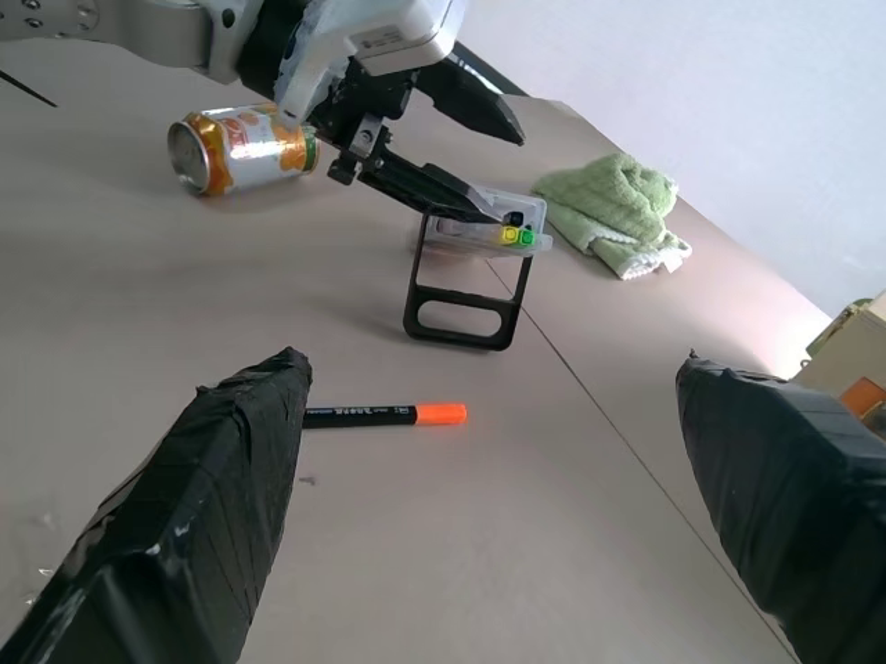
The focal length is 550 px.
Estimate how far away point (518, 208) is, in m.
0.34
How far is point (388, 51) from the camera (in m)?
0.21
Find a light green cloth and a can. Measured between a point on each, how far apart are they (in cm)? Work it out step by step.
Light green cloth: pixel (611, 206), depth ≈ 51.0 cm
Can: pixel (226, 151), depth ≈ 37.9 cm
Difference in the image plane ≈ 31.1 cm
Depth difference = 51.0 - 37.9 = 13.1 cm
Total distance = √(difference in the image plane² + depth difference²) = √(31.1² + 13.1²) = 33.7 cm
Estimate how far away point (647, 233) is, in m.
0.52
